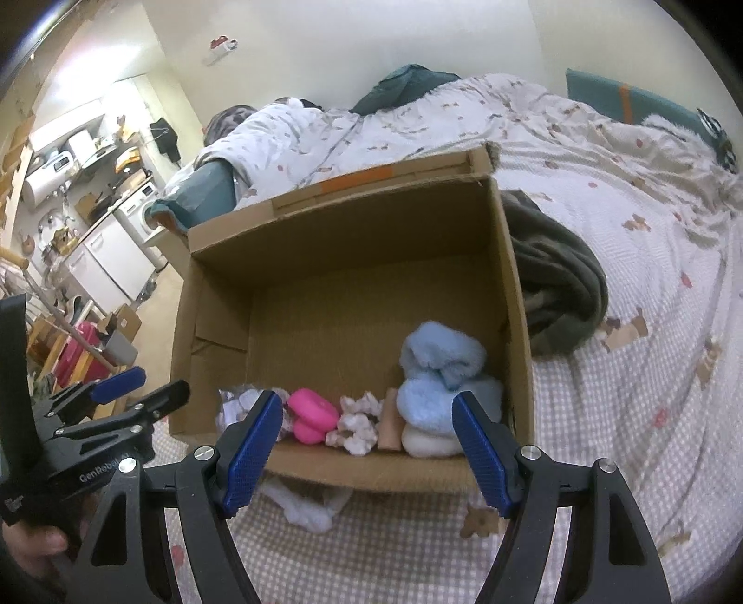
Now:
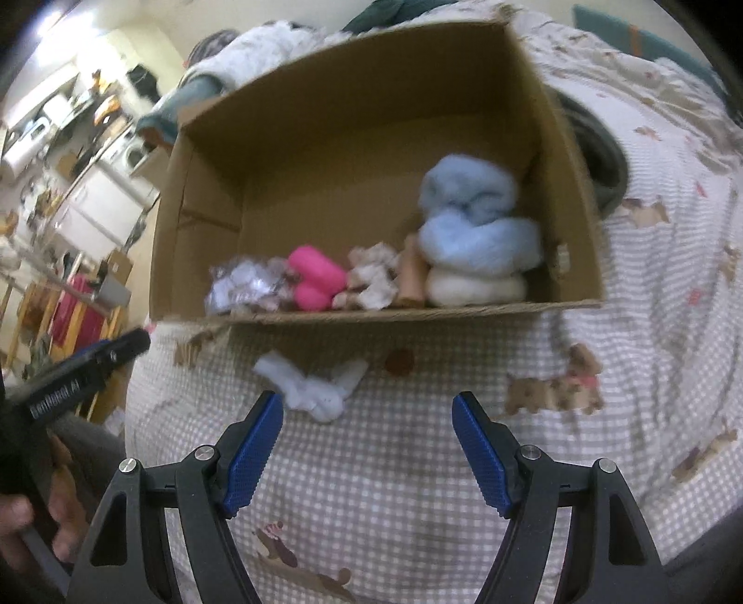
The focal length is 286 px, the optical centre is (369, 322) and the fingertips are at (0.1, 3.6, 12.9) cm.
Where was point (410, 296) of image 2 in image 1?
[387, 446]
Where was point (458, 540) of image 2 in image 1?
out of view
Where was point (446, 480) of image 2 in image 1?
[409, 583]
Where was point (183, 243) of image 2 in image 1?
[196, 367]
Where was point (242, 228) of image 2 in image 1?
[248, 351]
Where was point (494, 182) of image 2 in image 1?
[462, 354]
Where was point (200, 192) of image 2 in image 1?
[211, 319]
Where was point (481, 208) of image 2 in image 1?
[450, 374]
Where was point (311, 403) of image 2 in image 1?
[305, 519]
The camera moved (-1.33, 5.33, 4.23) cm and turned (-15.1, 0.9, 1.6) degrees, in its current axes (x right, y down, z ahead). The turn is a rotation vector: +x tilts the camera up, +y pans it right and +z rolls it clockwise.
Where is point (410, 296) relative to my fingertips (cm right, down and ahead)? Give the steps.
In image 1: (387, 446)
Lens distortion: too large to triangulate
Depth by eye ≈ 17.9 cm
Right of the camera = (x - centre x) * depth / focal length = (410 - 369) * 17.9 / 286 = 2.6 cm
Down from the camera = (y - centre y) * depth / focal length = (296 - 322) * 17.9 / 286 = -1.6 cm
Offset = (right, down, depth) - fingertips = (2.6, -1.6, 17.9) - (0.1, 3.6, 12.9) = (2.5, -5.2, 5.0) cm
Would closing now pinch that exact spot? no
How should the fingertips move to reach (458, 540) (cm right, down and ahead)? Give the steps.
In image 1: out of view, so can't triangulate
Depth by eye ≈ 11.3 cm
Right of the camera ≈ 4.7 cm
Down from the camera ≈ 11.5 cm
Offset = (right, down, depth) - fingertips = (4.7, 11.5, 11.3) - (0.1, 3.6, 12.9) = (4.6, 7.9, -1.6) cm
Would closing now pinch that exact spot? no
